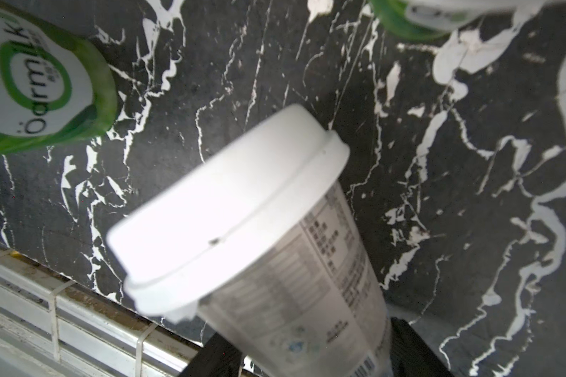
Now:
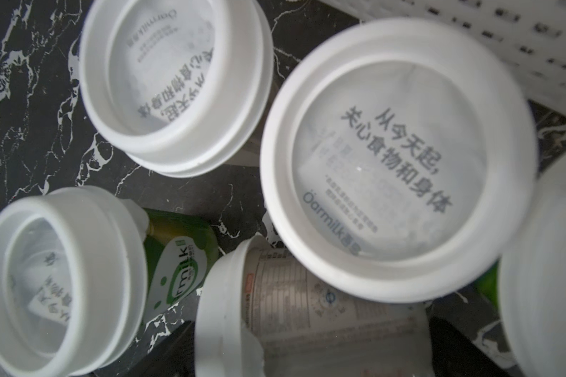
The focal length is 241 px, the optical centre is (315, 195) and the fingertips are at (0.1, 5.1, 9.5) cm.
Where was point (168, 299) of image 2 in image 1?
[12, 92]
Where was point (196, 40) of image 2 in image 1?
out of view
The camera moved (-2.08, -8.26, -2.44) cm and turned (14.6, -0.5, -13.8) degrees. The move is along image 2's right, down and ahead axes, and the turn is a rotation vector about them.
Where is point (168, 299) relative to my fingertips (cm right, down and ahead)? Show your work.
Same point in image 1: (12, 92)
Lens distortion: small
Corrected for the turn = (12, 92) rotated by (-14.6, 0.5, 13.8) degrees = (70, 99)
Shift in y = 99 - 299 = -200 px
Pixels from centre = 99 - 195 = -96 px
Depth = (focal length * move down - pixels from centre * move ahead) / shift = (241 * (-8.26) - (-96) * (-2.44)) / (-200) = (-1990.66 - 234.24) / (-200) = -2224.9 / (-200) = 11.1 cm
Right of the camera: about -6.8 cm
Down from the camera: about 4.5 cm
From the fingertips = (right, down, depth) - fingertips = (-6.8, 4.5, 11.1) - (0.1, 5.1, 9.5) = (-6.9, -0.6, 1.6) cm
Between the fingers? no
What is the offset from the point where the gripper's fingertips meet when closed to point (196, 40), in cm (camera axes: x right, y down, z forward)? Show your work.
Same point in image 1: out of view, so can't triangulate
Depth by eye: about 8.4 cm
Right of the camera: about -4.2 cm
Down from the camera: about -5.1 cm
From the fingertips = (right, down, depth) - fingertips = (-4.2, -5.1, 8.4) - (0.1, 5.1, 9.5) = (-4.3, -10.2, -1.1) cm
Between the fingers? no
